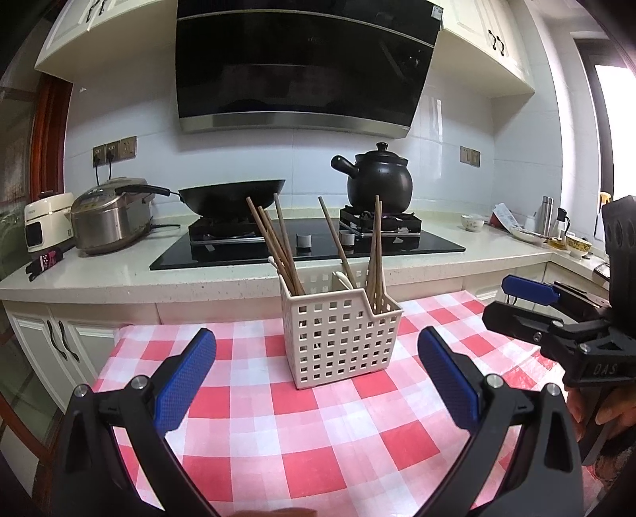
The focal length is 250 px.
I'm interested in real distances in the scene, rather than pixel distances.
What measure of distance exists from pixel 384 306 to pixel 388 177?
453 millimetres

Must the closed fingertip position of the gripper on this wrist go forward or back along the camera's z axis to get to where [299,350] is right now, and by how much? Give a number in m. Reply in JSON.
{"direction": "forward", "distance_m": 0.142}

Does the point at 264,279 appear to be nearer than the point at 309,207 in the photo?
Yes

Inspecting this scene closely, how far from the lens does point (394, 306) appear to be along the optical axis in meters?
0.314

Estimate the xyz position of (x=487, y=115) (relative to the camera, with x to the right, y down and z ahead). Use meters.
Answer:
(1.037, -0.888, 1.018)

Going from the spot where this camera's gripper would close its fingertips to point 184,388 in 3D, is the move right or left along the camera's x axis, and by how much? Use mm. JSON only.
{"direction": "left", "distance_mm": 52}

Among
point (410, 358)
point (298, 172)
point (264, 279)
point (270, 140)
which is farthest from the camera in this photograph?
point (298, 172)

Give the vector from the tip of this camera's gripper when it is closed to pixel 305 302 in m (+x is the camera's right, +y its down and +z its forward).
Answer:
(-0.012, 0.007, 0.121)

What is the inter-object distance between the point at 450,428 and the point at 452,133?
131.6 cm

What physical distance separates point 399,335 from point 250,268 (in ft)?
1.001

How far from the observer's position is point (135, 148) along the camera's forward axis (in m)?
0.733

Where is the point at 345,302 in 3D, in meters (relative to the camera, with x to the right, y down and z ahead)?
(0.032, 0.045, 0.269)

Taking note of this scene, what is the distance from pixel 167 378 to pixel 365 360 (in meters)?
0.283

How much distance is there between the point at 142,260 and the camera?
48.6cm

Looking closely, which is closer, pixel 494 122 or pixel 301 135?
pixel 301 135

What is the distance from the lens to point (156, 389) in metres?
0.064

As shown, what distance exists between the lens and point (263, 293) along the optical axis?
0.427 m

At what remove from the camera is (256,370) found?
0.331m

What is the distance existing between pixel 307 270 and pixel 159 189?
521 millimetres

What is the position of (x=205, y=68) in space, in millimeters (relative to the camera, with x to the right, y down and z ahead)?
(-364, -630, 553)

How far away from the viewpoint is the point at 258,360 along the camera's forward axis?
0.352m

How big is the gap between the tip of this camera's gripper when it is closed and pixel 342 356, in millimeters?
189

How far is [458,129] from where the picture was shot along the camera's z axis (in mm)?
1022

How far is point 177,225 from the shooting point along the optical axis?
0.836m

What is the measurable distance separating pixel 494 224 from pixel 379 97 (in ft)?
2.978

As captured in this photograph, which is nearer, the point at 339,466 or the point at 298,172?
the point at 339,466

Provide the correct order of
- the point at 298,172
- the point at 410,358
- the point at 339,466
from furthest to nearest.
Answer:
the point at 298,172
the point at 410,358
the point at 339,466
